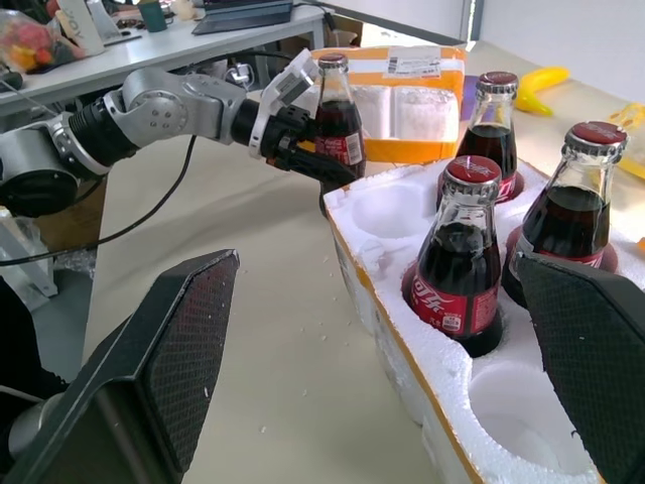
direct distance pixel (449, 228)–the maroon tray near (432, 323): Not in the image.
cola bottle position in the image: (335, 118)
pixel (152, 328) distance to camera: 6.3 centimetres.
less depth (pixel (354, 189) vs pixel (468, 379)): Pixel (468, 379).
